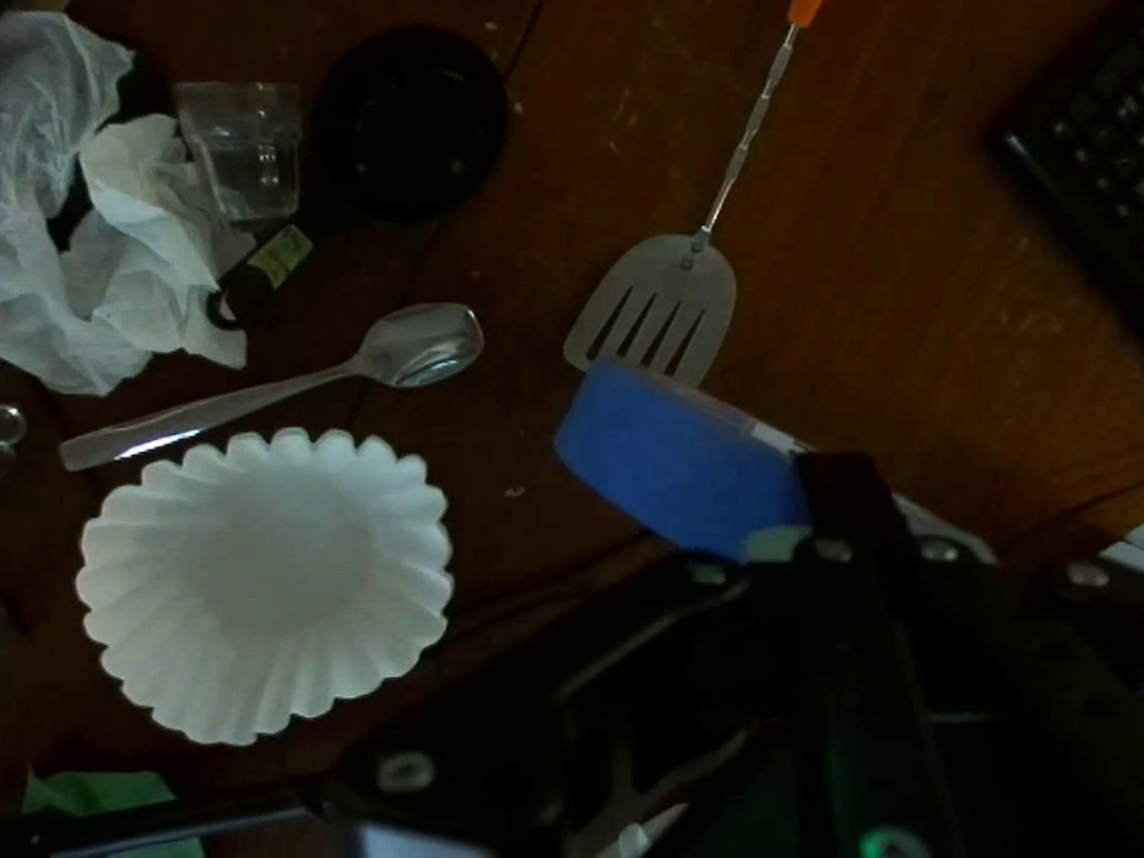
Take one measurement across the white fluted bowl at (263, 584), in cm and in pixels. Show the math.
Actual size: about 12.9 cm
Opposite edges: (220, 451), (324, 712)
Size in pixels = sqrt((324 - 220)^2 + (712 - 451)^2) = 281 px
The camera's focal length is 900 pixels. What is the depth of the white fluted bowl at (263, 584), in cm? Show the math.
Distance from the camera = focal length * actual size / size in pixels = 900 * 12.9 / 281 = 41.3 cm
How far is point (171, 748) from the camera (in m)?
0.46
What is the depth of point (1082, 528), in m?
0.53
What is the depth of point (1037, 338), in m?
0.51
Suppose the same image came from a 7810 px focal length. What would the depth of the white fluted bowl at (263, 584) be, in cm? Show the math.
Distance from the camera = focal length * actual size / size in pixels = 7810 * 12.9 / 281 = 358.5 cm
